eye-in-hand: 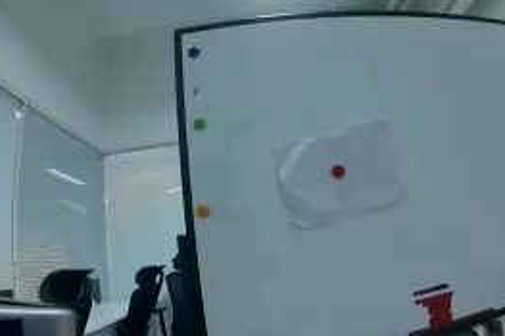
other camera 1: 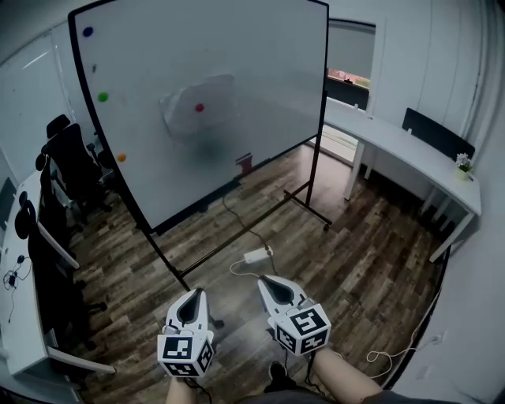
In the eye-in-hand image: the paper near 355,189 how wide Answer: 19.9 centimeters
